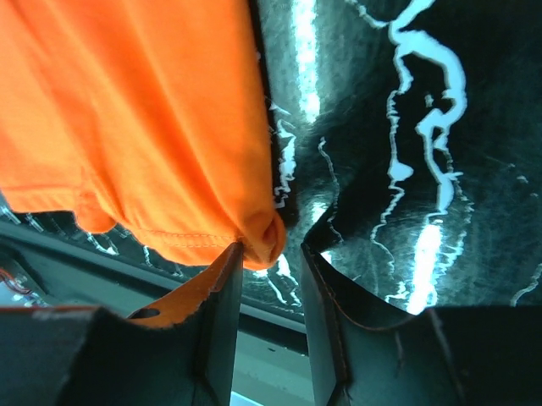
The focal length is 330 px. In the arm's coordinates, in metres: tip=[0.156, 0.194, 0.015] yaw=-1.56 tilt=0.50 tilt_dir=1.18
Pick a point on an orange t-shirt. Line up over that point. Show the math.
Orange t-shirt: pixel (134, 124)
Going straight down, the gripper lands at: (270, 249)
Offset right in the picture ≈ -0.055 m
Offset up in the picture ≈ 0.053 m
Picture right, in the arm's axes = (cos(yaw), sin(yaw)) = (cos(-1.56), sin(-1.56)) = (0.011, -1.000)
Picture up, in the arm's axes = (-sin(yaw), cos(yaw)) = (1.000, 0.011)
Move = offset right × picture right + offset up × picture up = -0.055 × (0.011, -1.000) + 0.053 × (1.000, 0.011) = (0.052, 0.056) m
Goal = tip + move = (0.156, 0.194) + (0.052, 0.056) = (0.208, 0.250) m
Distance to move = √(0.052² + 0.056²) = 0.076 m
Lined up before the move (within 0.02 m)? 0.076 ≥ 0.02, so no
